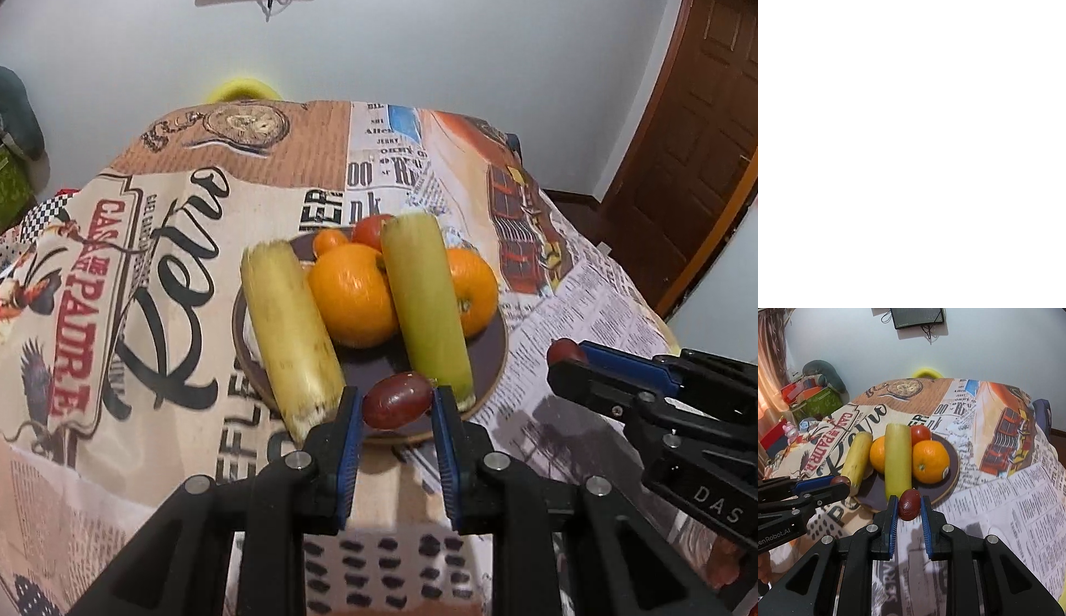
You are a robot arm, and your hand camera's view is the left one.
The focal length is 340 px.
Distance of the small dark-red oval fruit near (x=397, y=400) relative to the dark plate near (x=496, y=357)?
Looks like 12.9 centimetres.
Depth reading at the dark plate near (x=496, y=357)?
Its depth is about 21.9 centimetres.
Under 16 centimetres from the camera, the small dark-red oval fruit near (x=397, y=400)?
Yes.
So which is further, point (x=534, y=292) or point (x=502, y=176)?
I think point (x=502, y=176).
